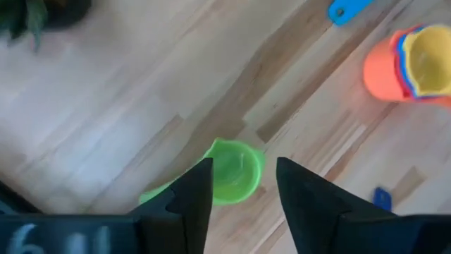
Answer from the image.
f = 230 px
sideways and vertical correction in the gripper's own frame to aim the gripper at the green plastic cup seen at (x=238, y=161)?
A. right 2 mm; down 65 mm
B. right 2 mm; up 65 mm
A.

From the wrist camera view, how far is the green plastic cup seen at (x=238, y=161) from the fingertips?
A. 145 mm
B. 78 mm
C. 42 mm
A.

